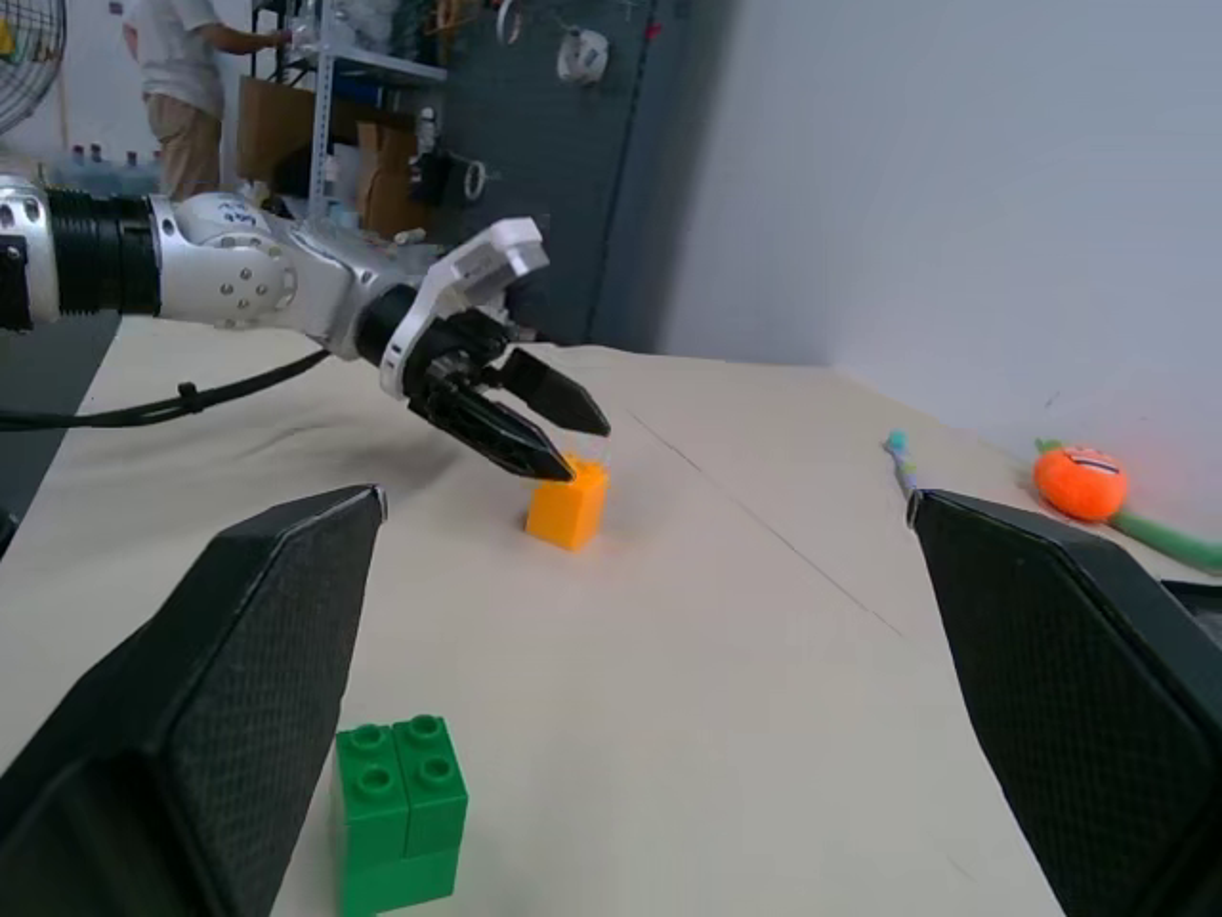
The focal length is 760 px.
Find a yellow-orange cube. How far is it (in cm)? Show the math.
Location: (566, 511)
Edges: (554, 543), (582, 460)
Span in the image = √((582 - 554)² + (543 - 460)²) = 88 px
Actual span ≈ 4.6 cm
Distance = focal length × actual span / span in the image = 760 × 4.6 / 88 = 39.7 cm
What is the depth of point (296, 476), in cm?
40.8
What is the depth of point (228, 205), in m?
0.35
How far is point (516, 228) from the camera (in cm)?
37.3
